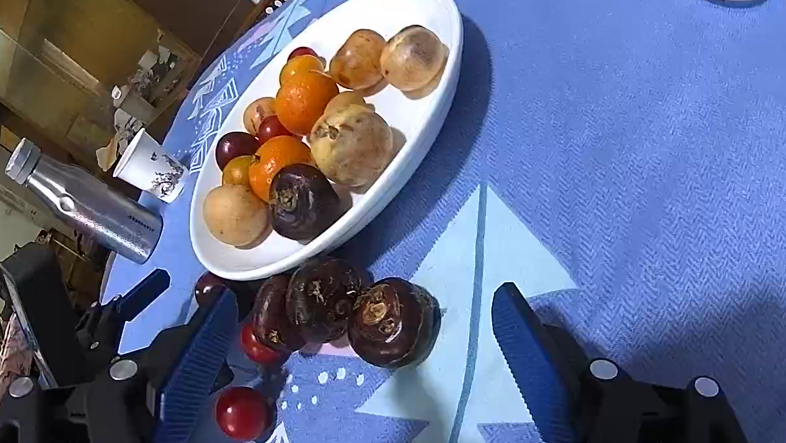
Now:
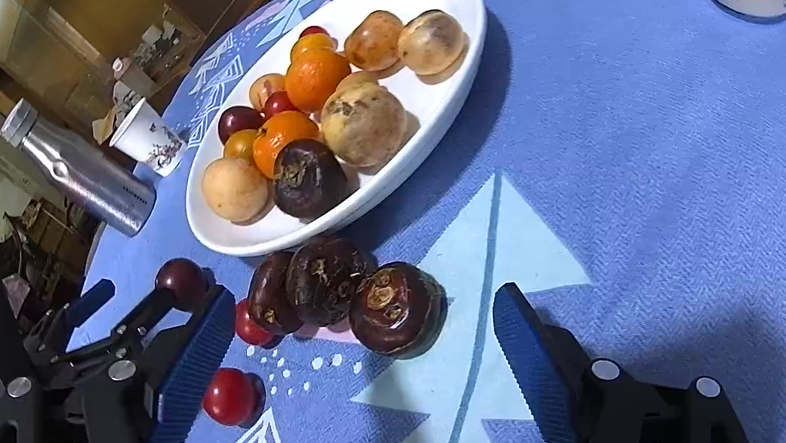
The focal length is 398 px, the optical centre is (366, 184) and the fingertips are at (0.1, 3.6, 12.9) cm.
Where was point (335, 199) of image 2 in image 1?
[329, 220]
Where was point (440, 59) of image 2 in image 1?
[421, 75]
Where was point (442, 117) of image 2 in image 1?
[426, 131]
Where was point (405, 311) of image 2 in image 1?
[398, 325]
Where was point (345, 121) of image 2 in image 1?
[332, 144]
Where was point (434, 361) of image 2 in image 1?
[431, 370]
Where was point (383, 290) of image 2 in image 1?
[377, 306]
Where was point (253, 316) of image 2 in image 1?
[258, 337]
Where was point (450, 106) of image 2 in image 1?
[432, 121]
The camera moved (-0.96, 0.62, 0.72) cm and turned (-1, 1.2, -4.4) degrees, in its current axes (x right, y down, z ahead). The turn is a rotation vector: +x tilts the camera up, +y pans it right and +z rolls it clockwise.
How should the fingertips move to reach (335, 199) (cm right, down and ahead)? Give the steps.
Match in image 1: (329, 220)
Lens distortion: small
With the camera's turn undone = (329, 220) rotated by (1, -1.2, 4.4) degrees = (318, 210)
Disparity in x = 318 - 335 = -17 px
Pixels from centre = 318 - 366 = -48 px
Depth = (focal length * move right - pixels from centre * move ahead) / disparity = (398 * (-0.96) - (-48) * 0.72) / (-17) = (-382.08 - (-34.56)) / (-17) = -347.52 / (-17) = 20.4 cm
Right of the camera = (x - centre x) * depth / focal length = (335 - 366) * 20.4 / 398 = -1.6 cm
Down from the camera = (y - centre y) * depth / focal length = (199 - 184) * 20.4 / 398 = 0.8 cm
From the fingertips = (right, down, depth) - fingertips = (-1.6, 0.8, 20.4) - (0.1, 3.6, 12.9) = (-1.7, -2.8, 7.5) cm
Is that point where the fingertips would close? no
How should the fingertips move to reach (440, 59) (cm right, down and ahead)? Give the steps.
Match in image 1: (421, 75)
Lens distortion: small
With the camera's turn undone = (421, 75) rotated by (1, -1.2, 4.4) degrees = (421, 72)
Disparity in x = 421 - 440 = -19 px
Pixels from centre = 421 - 366 = 55 px
Depth = (focal length * move right - pixels from centre * move ahead) / disparity = (398 * (-0.96) - 55 * 0.72) / (-19) = (-382.08 - 39.6) / (-19) = -421.68 / (-19) = 22.2 cm
Right of the camera: about 4.4 cm
Down from the camera: about -7.3 cm
From the fingertips = (right, down, depth) - fingertips = (4.4, -7.3, 22.2) - (0.1, 3.6, 12.9) = (4.3, -10.9, 9.3) cm
Is that point where the fingertips would close? no
